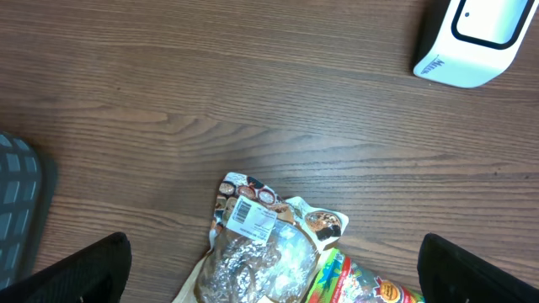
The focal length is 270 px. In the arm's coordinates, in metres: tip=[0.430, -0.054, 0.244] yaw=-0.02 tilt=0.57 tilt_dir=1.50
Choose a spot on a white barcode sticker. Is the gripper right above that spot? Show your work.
White barcode sticker: pixel (253, 216)
Where the gripper would land: (264, 202)
Gap right in the picture ≈ -0.012 m
Gap up in the picture ≈ -0.015 m
Picture right, in the arm's axes = (cos(yaw), sin(yaw)) = (cos(-0.02), sin(-0.02)) = (1.000, -0.020)
Picture up, in the arm's axes = (-sin(yaw), cos(yaw)) = (0.020, 1.000)
Move = gap right × picture right + gap up × picture up = -0.012 × (1.000, -0.020) + (-0.015) × (0.020, 1.000) = (-0.012, -0.015) m
New position = tip + move = (0.430, -0.054) + (-0.012, -0.015) = (0.418, -0.069) m
Length of the move = √((-0.012)² + (-0.015)²) = 0.019 m
Lined up (within 0.02 m)? 0.019 < 0.02, so yes
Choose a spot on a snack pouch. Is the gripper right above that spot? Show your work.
Snack pouch: pixel (278, 257)
Where the gripper would land: (264, 202)
Gap right in the picture ≈ 0.016 m
Gap up in the picture ≈ -0.060 m
Picture right, in the arm's axes = (cos(yaw), sin(yaw)) = (cos(-0.02), sin(-0.02)) = (1.000, -0.020)
Picture up, in the arm's axes = (-sin(yaw), cos(yaw)) = (0.020, 1.000)
Move = gap right × picture right + gap up × picture up = 0.016 × (1.000, -0.020) + (-0.060) × (0.020, 1.000) = (0.015, -0.060) m
New position = tip + move = (0.430, -0.054) + (0.015, -0.060) = (0.445, -0.114) m
Length of the move = √(0.015² + (-0.060)²) = 0.062 m
Lined up (within 0.02 m)? 0.062 ≥ 0.02, so no
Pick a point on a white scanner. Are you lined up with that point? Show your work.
White scanner: pixel (472, 42)
Where the gripper would land: (264, 202)
Gap right in the picture ≈ 0.224 m
Gap up in the picture ≈ 0.180 m
Picture right, in the arm's axes = (cos(yaw), sin(yaw)) = (cos(-0.02), sin(-0.02)) = (1.000, -0.020)
Picture up, in the arm's axes = (-sin(yaw), cos(yaw)) = (0.020, 1.000)
Move = gap right × picture right + gap up × picture up = 0.224 × (1.000, -0.020) + 0.180 × (0.020, 1.000) = (0.228, 0.176) m
New position = tip + move = (0.430, -0.054) + (0.228, 0.176) = (0.658, 0.122) m
Length of the move = √(0.228² + 0.176²) = 0.288 m
Lined up (within 0.02 m)? 0.288 ≥ 0.02, so no
